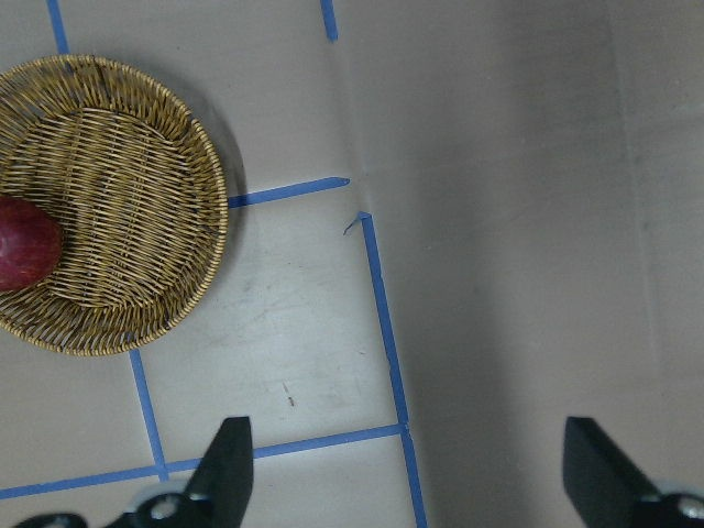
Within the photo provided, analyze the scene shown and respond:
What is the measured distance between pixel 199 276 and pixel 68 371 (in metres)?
0.17

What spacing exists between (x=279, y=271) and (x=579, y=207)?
0.27 metres

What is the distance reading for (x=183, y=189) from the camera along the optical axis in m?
0.46

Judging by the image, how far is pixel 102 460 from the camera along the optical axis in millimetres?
500

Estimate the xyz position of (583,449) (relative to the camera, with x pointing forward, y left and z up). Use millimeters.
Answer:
(125, -54, -45)

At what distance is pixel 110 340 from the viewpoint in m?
0.45

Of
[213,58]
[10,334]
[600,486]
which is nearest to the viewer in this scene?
[600,486]

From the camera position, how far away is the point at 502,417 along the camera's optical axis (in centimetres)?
48.5

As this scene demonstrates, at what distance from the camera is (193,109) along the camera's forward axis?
45.2cm

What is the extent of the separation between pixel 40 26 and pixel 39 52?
0.070 ft

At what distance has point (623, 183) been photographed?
0.45 metres

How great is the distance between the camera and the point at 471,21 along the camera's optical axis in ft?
1.44

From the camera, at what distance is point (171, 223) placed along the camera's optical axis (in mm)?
460

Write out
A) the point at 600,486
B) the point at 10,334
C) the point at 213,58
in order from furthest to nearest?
the point at 10,334 → the point at 213,58 → the point at 600,486

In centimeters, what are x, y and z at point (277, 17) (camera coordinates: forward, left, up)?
(44.0, 7.2, 21.2)

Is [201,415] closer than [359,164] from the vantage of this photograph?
No

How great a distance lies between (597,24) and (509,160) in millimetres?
133

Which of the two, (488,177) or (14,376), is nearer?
(488,177)

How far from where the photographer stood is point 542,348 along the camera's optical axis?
0.47 metres

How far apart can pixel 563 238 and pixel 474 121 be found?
0.13 metres

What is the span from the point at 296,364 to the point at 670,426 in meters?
0.36

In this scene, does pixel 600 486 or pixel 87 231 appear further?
pixel 87 231

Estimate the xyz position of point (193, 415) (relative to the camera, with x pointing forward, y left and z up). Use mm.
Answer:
(492, 161, -145)
